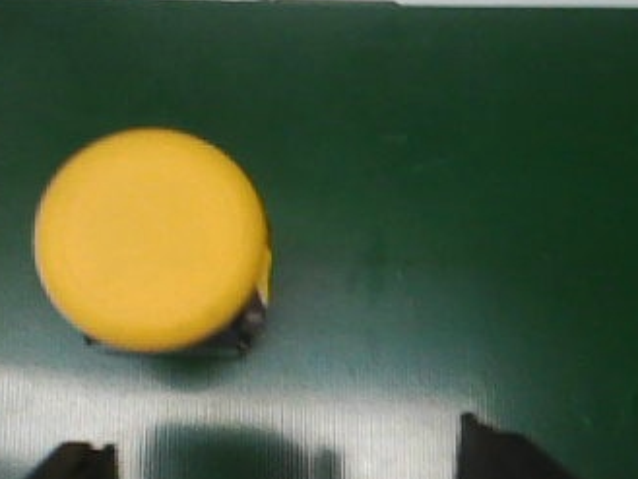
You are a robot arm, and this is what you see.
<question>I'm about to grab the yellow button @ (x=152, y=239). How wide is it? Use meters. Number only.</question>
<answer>0.04</answer>
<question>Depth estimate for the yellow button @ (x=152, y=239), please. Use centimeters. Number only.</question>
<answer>15</answer>
